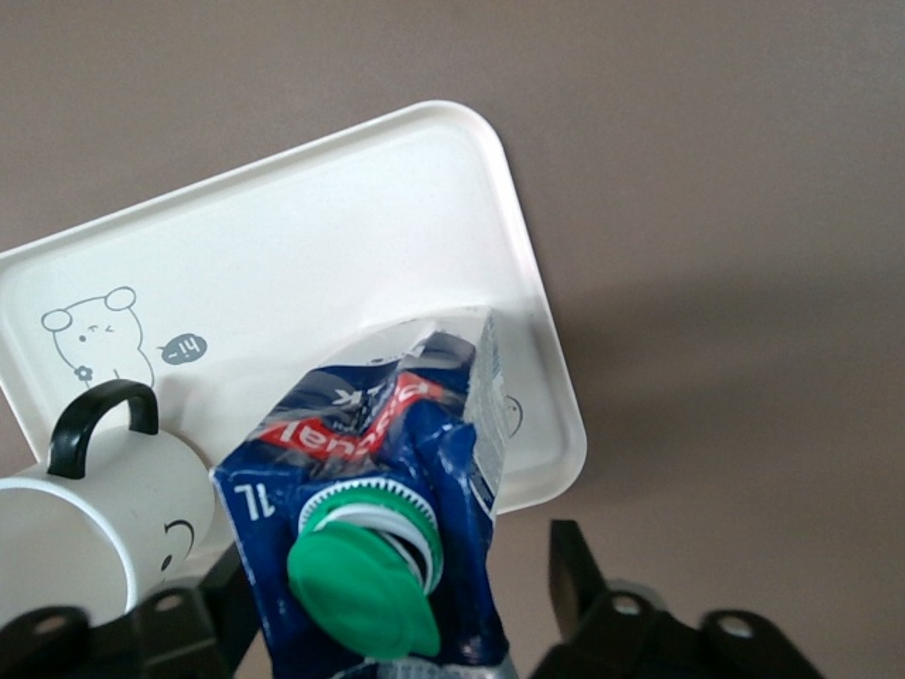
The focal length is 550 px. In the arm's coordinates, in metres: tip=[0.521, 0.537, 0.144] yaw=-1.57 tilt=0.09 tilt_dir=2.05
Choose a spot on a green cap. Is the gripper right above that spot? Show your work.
Green cap: pixel (354, 583)
Going straight down, the gripper lands at: (420, 540)
Offset right in the image ≈ -0.005 m
Offset up in the image ≈ 0.023 m, ignoring height (the point only appears below the landing spot because of the viewpoint)
Image right, in the arm's axes = (cos(yaw), sin(yaw)) = (cos(-1.57), sin(-1.57)) = (0.001, -1.000)
Image up, in the arm's axes = (-sin(yaw), cos(yaw)) = (1.000, 0.001)
Move = offset right × image right + offset up × image up = -0.005 × (0.001, -1.000) + 0.023 × (1.000, 0.001) = (0.023, 0.005) m
New position = tip + move = (0.521, 0.537) + (0.023, 0.005) = (0.544, 0.542) m
Length of the move = √(0.023² + 0.005²) = 0.024 m
Lined up (within 0.02 m)? 0.024 ≥ 0.02, so no
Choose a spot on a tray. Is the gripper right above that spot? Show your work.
Tray: pixel (212, 290)
Going straight down, the gripper lands at: (420, 540)
Offset right in the image ≈ -0.134 m
Offset up in the image ≈ 0.067 m
Image right, in the arm's axes = (cos(yaw), sin(yaw)) = (cos(-1.57), sin(-1.57)) = (0.001, -1.000)
Image up, in the arm's axes = (-sin(yaw), cos(yaw)) = (1.000, 0.001)
Move = offset right × image right + offset up × image up = -0.134 × (0.001, -1.000) + 0.067 × (1.000, 0.001) = (0.067, 0.134) m
New position = tip + move = (0.521, 0.537) + (0.067, 0.134) = (0.588, 0.671) m
Length of the move = √(0.067² + 0.134²) = 0.150 m
Lined up (within 0.02 m)? 0.150 ≥ 0.02, so no
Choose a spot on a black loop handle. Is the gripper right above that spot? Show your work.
Black loop handle: pixel (71, 437)
Going straight down, the gripper lands at: (420, 540)
Offset right in the image ≈ -0.172 m
Offset up in the image ≈ 0.004 m
Image right, in the arm's axes = (cos(yaw), sin(yaw)) = (cos(-1.57), sin(-1.57)) = (0.001, -1.000)
Image up, in the arm's axes = (-sin(yaw), cos(yaw)) = (1.000, 0.001)
Move = offset right × image right + offset up × image up = -0.172 × (0.001, -1.000) + 0.004 × (1.000, 0.001) = (0.004, 0.172) m
New position = tip + move = (0.521, 0.537) + (0.004, 0.172) = (0.525, 0.709) m
Length of the move = √(0.004² + 0.172²) = 0.172 m
Lined up (within 0.02 m)? 0.172 ≥ 0.02, so no
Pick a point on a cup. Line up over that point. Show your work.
Cup: pixel (102, 524)
Going straight down, the gripper lands at: (420, 540)
Offset right in the image ≈ -0.152 m
Offset up in the image ≈ -0.031 m, ignoring height (the point only appears above the landing spot because of the viewpoint)
Image right, in the arm's axes = (cos(yaw), sin(yaw)) = (cos(-1.57), sin(-1.57)) = (0.001, -1.000)
Image up, in the arm's axes = (-sin(yaw), cos(yaw)) = (1.000, 0.001)
Move = offset right × image right + offset up × image up = -0.152 × (0.001, -1.000) + (-0.031) × (1.000, 0.001) = (-0.031, 0.152) m
New position = tip + move = (0.521, 0.537) + (-0.031, 0.152) = (0.490, 0.689) m
Length of the move = √((-0.031)² + 0.152²) = 0.155 m
Lined up to begin with (within 0.02 m)? 0.155 ≥ 0.02, so no
